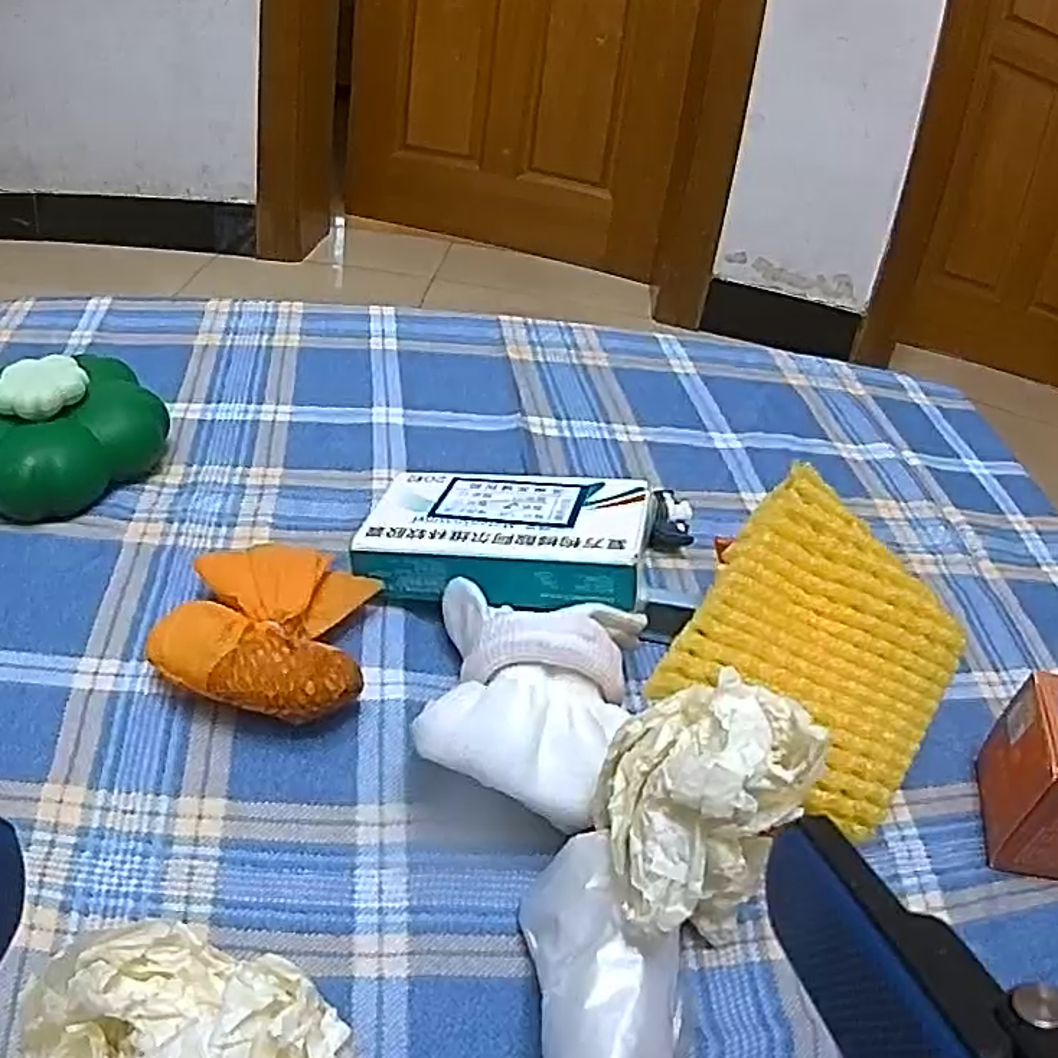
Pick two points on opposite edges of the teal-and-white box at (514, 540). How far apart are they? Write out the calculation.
True span ≈ 8.9 cm
Edges: (355, 536), (643, 545)
Apparent span = √((643 − 355)² + (545 − 536)²) = 288 px
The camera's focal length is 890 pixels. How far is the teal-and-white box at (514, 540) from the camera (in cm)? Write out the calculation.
Distance from the camera = focal length × true span ÷ apparent span = 890 × 8.9 ÷ 288 = 27.5 cm
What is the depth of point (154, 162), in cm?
180.4
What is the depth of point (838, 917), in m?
0.08
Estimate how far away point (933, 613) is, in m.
0.23
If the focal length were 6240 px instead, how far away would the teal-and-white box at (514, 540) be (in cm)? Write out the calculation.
Distance from the camera = focal length × true span ÷ apparent span = 6240 × 8.9 ÷ 288 = 192.8 cm
